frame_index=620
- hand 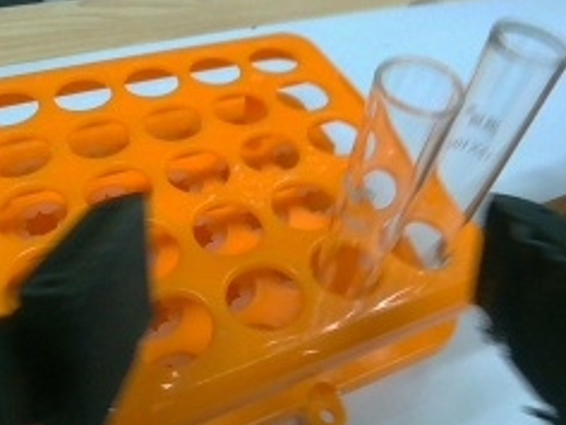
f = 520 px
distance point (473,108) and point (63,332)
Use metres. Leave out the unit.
0.086
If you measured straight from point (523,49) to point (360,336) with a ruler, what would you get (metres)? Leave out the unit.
0.070
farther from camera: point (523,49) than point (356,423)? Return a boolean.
false
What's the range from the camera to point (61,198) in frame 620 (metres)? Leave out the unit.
0.136
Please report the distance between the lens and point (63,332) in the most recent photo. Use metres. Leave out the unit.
0.065
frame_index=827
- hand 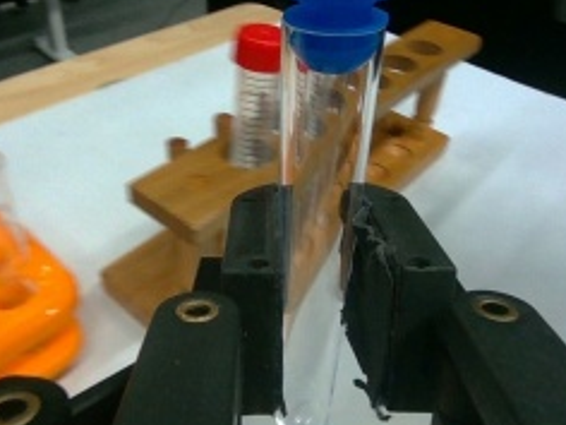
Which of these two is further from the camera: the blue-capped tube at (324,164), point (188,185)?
point (188,185)
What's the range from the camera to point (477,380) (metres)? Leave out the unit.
0.063
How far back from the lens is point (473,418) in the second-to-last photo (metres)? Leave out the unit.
0.159
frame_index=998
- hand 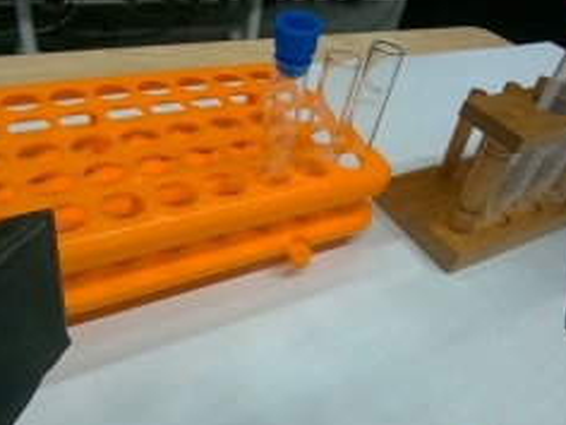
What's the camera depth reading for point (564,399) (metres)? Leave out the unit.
0.230
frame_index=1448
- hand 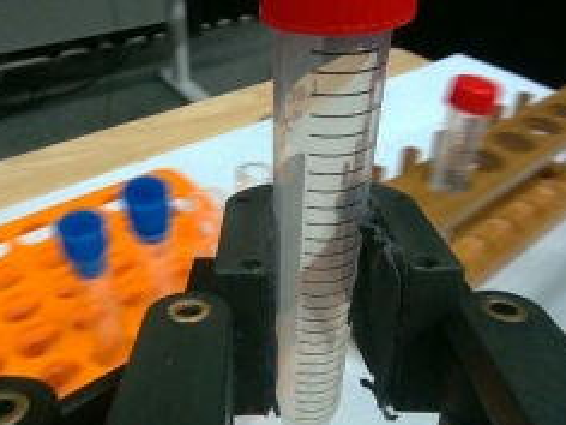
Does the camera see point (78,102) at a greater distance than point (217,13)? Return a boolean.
false
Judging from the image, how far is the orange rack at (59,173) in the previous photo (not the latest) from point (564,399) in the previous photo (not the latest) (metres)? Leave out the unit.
0.238
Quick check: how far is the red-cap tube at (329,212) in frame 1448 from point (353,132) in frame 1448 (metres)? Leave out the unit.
0.012
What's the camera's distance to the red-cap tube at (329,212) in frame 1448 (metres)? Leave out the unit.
0.075
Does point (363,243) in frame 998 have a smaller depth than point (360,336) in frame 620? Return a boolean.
false
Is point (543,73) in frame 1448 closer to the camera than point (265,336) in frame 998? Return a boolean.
false
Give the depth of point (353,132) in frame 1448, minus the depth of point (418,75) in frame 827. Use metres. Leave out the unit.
-0.205
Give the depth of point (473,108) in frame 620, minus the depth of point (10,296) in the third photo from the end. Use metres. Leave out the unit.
-0.086
